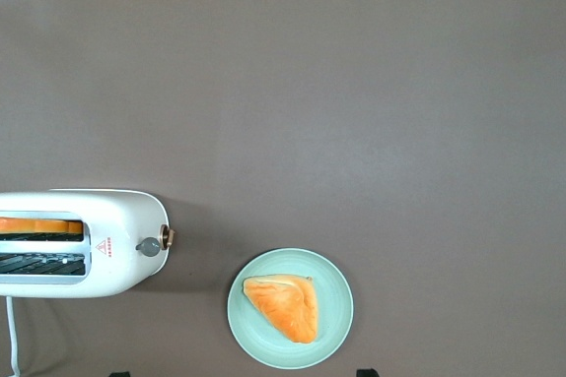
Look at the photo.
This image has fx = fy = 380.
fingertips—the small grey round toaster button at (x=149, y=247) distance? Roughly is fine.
Around 35 cm to the small grey round toaster button at (x=149, y=247).
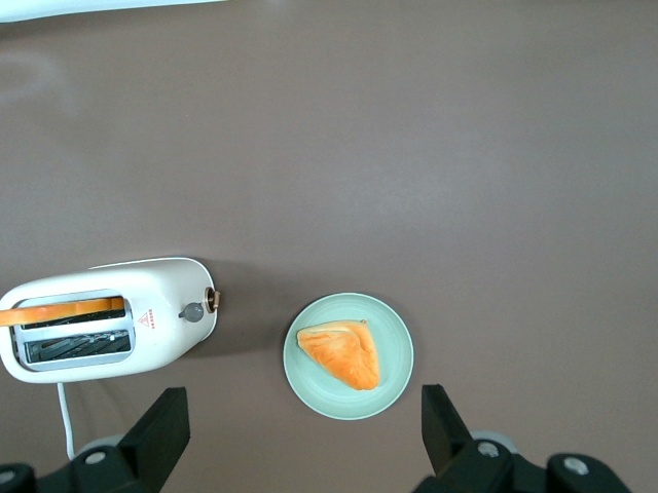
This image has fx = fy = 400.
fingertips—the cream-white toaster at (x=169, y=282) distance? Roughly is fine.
Around 38 cm to the cream-white toaster at (x=169, y=282).
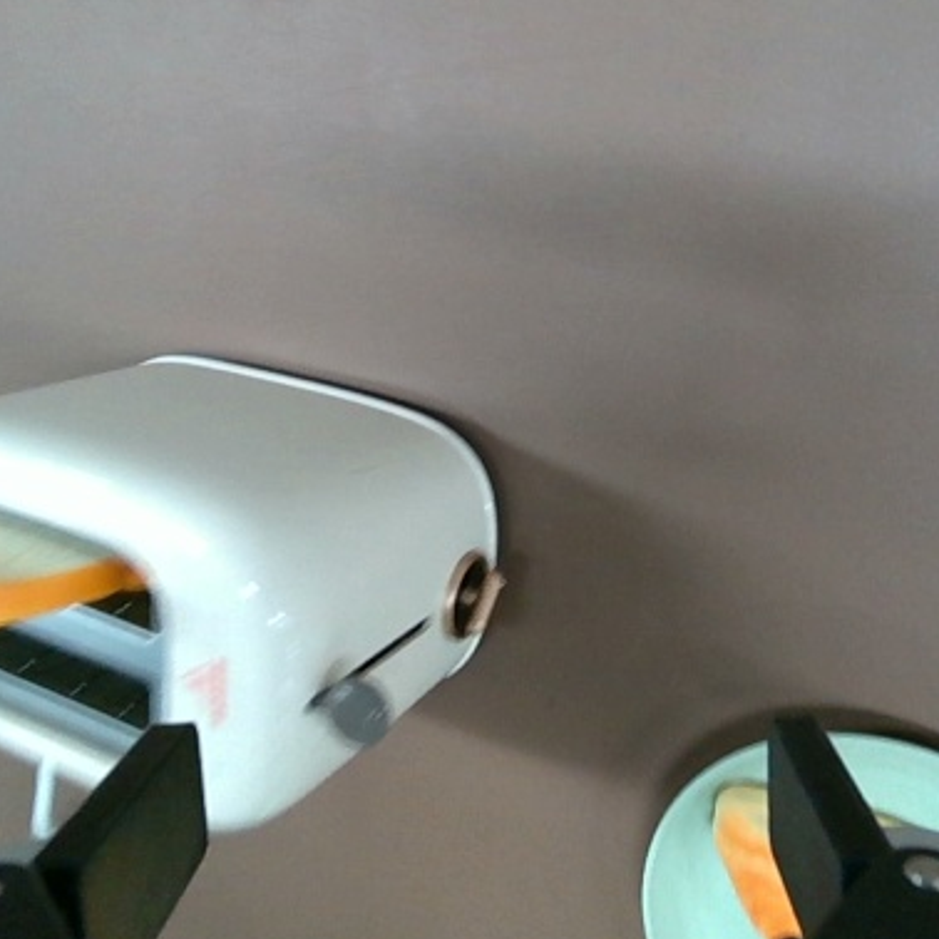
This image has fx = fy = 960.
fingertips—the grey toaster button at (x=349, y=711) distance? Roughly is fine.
Around 18 cm to the grey toaster button at (x=349, y=711).
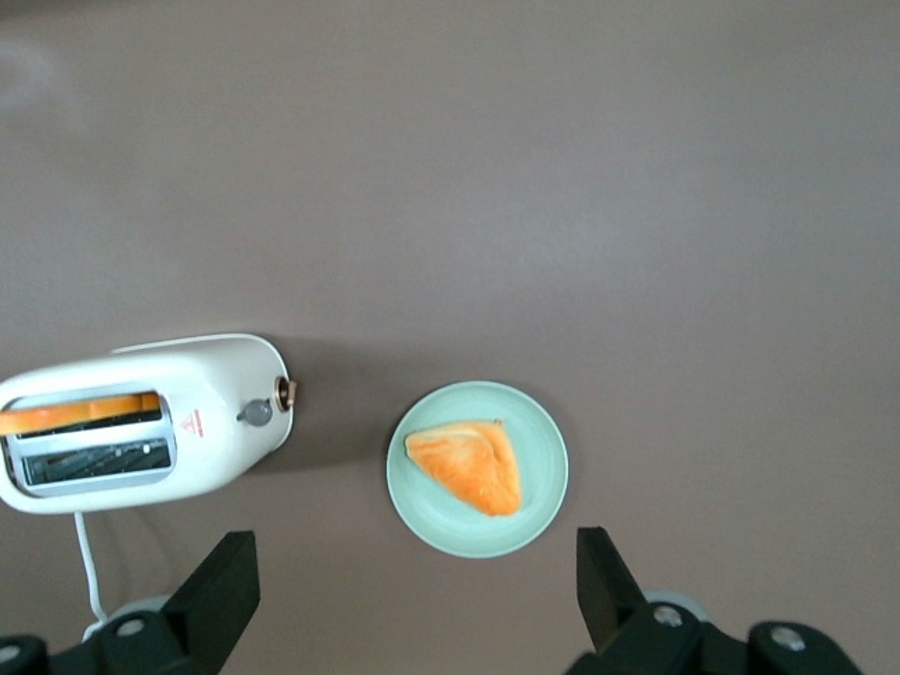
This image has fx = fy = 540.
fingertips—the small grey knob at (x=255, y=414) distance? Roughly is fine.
Around 35 cm to the small grey knob at (x=255, y=414).
